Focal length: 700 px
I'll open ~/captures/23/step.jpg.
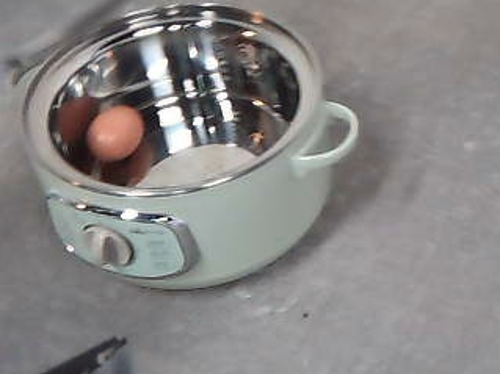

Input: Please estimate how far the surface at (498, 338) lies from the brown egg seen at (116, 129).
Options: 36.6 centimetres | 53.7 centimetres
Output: 36.6 centimetres
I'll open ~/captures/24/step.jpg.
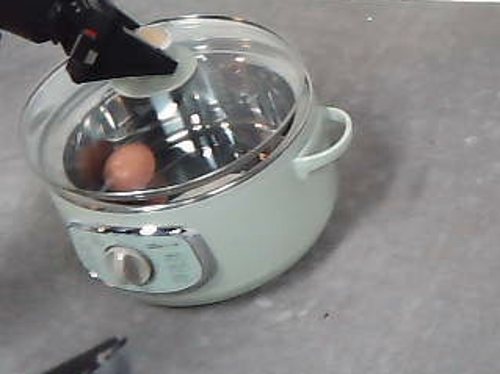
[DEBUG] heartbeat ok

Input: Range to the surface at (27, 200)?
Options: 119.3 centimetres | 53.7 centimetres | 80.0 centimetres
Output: 80.0 centimetres
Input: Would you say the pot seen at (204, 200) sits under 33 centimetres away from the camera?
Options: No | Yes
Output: No
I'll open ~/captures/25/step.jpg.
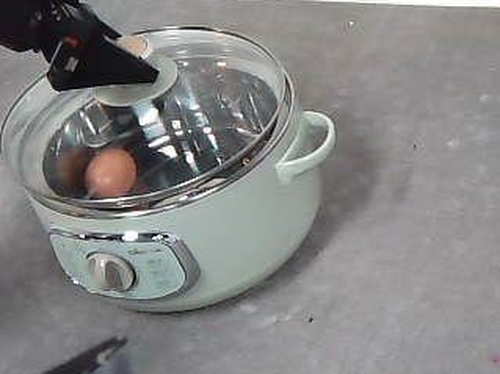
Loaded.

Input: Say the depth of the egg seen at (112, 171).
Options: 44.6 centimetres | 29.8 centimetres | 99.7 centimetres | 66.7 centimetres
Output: 66.7 centimetres
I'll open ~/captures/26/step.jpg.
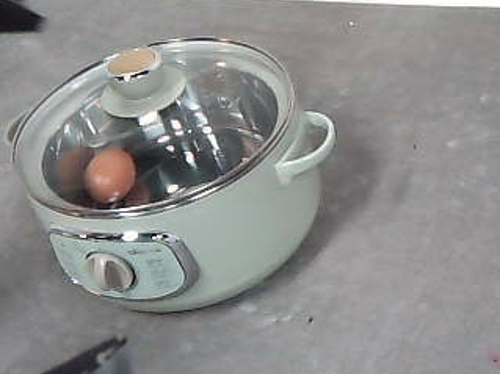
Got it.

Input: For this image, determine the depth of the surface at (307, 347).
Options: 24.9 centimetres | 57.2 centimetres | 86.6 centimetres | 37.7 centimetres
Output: 57.2 centimetres
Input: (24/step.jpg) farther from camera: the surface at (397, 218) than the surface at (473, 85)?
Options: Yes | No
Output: No
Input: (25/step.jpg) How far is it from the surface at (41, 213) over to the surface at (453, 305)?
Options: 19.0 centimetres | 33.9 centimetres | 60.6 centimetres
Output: 33.9 centimetres
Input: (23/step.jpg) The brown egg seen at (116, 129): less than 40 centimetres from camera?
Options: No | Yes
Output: No
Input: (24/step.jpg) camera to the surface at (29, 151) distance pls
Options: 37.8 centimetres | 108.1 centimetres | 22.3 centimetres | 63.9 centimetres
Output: 63.9 centimetres
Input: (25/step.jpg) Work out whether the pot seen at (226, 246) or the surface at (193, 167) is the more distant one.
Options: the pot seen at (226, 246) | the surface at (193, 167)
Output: the surface at (193, 167)
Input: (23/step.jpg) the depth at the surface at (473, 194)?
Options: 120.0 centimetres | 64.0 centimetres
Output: 64.0 centimetres
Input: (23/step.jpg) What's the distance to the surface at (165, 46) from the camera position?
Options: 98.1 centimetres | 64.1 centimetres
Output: 64.1 centimetres
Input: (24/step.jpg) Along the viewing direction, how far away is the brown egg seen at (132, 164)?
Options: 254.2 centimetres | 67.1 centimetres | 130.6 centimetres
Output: 67.1 centimetres
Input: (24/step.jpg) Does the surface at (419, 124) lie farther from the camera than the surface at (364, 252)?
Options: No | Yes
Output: Yes
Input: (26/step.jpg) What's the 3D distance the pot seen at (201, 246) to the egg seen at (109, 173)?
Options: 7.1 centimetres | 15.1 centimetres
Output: 15.1 centimetres
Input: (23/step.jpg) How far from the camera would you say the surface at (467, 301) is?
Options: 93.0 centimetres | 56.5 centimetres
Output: 56.5 centimetres
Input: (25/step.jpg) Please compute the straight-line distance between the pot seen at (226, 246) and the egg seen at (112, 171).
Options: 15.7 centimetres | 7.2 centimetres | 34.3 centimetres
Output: 15.7 centimetres
